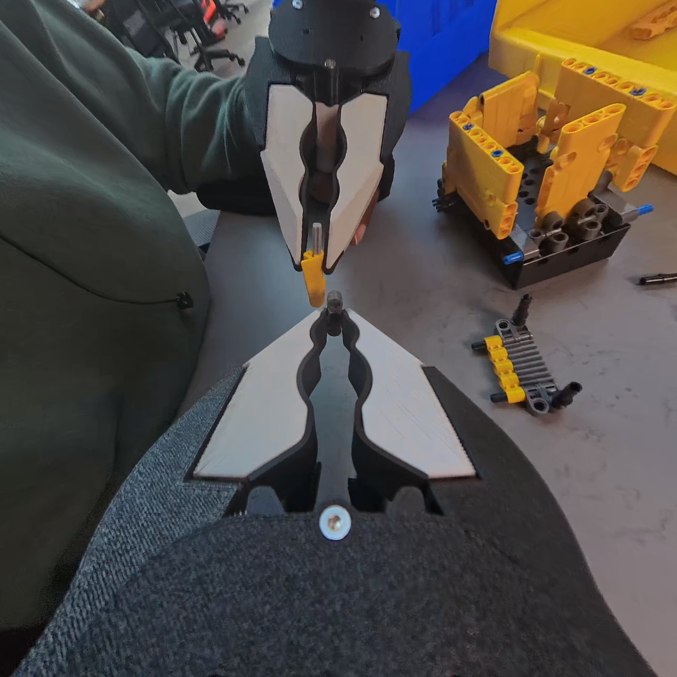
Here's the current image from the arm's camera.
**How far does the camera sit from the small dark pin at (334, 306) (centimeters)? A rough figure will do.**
14 centimeters

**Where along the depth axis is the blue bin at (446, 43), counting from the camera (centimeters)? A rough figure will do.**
28 centimeters

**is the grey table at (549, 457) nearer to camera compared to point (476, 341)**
yes

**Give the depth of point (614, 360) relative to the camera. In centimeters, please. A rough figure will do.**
15 centimeters

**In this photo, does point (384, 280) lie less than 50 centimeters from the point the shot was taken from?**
yes

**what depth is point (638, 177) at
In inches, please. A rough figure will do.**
6 inches

